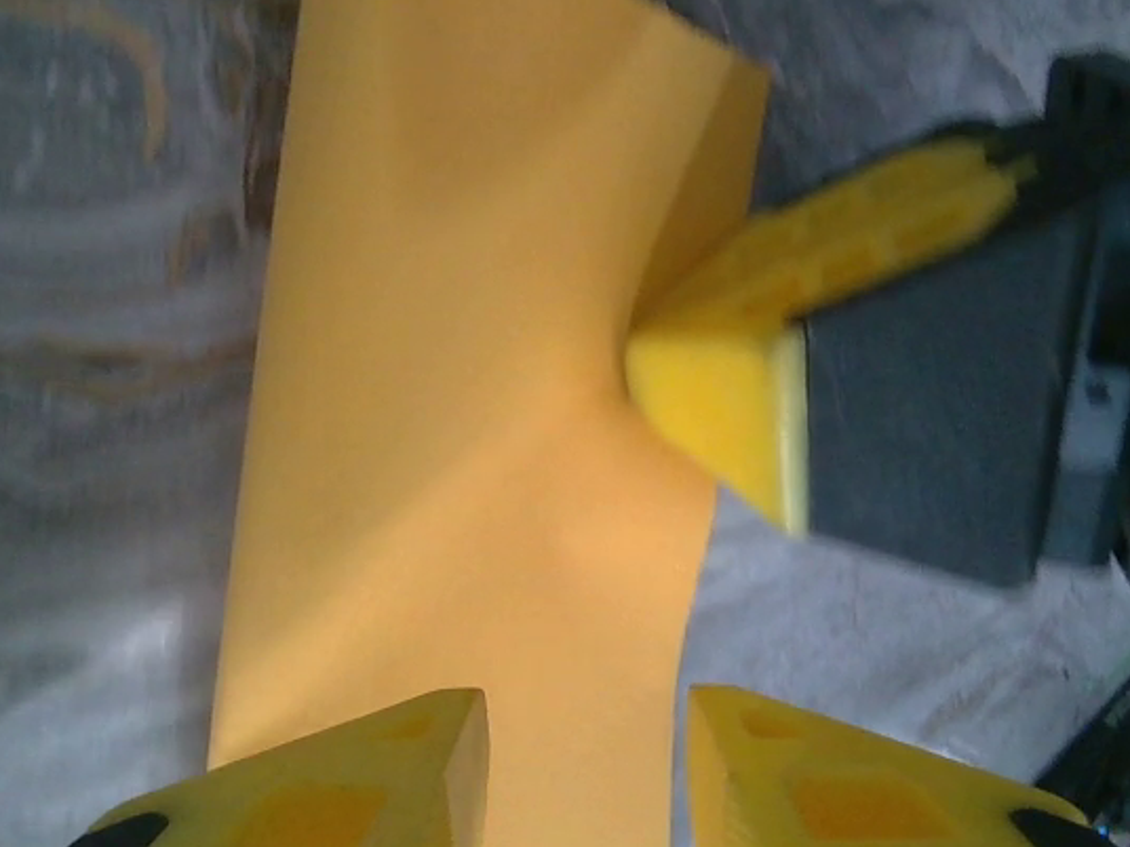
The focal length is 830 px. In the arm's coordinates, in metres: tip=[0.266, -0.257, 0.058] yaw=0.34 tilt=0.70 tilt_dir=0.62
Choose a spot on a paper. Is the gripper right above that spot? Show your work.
Paper: at (521, 148)
Spot straight below the gripper: (406, 599)
Gap right in the picture ≈ 0.021 m
Gap up in the picture ≈ 0.065 m
Picture right, in the arm's axes = (cos(yaw), sin(yaw)) = (cos(0.34), sin(0.34)) = (0.943, 0.333)
Picture up, in the arm's axes = (-sin(yaw), cos(yaw)) = (-0.333, 0.943)
Move = gap right · picture right + gap up · picture up = 0.021 · (0.943, 0.333) + 0.065 · (-0.333, 0.943) = (-0.002, 0.068) m
Target = tip + move = (0.266, -0.257) + (-0.002, 0.068) = (0.264, -0.189) m
Distance to move = √((-0.002)² + 0.068²) = 0.068 m
Lined up (within 0.02 m)? 0.068 ≥ 0.02, so no
